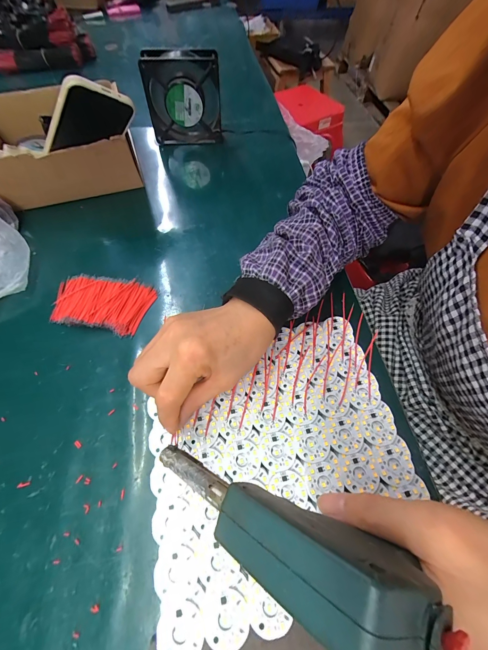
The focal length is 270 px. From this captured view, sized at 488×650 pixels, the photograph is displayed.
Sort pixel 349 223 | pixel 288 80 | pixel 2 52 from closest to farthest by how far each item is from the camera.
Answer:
pixel 349 223, pixel 2 52, pixel 288 80

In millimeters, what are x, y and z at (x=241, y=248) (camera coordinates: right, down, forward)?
(-3, -110, 393)

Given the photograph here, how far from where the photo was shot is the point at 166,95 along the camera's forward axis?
0.441 m

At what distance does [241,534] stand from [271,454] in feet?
0.374

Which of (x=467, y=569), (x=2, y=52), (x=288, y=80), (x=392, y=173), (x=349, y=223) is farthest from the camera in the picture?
(x=288, y=80)

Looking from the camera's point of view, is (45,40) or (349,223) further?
(45,40)

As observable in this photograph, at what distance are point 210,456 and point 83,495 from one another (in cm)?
11.7

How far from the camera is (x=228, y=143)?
50.4 cm

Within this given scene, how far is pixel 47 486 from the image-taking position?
0.243 metres

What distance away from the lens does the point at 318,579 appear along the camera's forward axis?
0.097 meters

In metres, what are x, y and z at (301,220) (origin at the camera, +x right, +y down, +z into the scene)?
(0.063, -0.115, 0.301)

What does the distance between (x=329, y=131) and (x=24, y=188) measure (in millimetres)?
1116

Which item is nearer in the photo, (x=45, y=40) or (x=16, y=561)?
(x=16, y=561)

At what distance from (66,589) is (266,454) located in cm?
18.1

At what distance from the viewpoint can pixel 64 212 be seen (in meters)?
0.425

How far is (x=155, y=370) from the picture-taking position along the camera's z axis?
21.3 centimetres

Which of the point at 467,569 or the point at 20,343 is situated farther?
the point at 20,343

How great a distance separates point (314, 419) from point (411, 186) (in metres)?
0.242

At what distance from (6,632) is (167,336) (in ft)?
0.785

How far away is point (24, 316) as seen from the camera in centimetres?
33.4

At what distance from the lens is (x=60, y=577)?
8.37 inches

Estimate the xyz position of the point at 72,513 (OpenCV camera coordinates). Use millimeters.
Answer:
(-146, 160, 233)

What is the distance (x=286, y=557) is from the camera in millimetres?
108
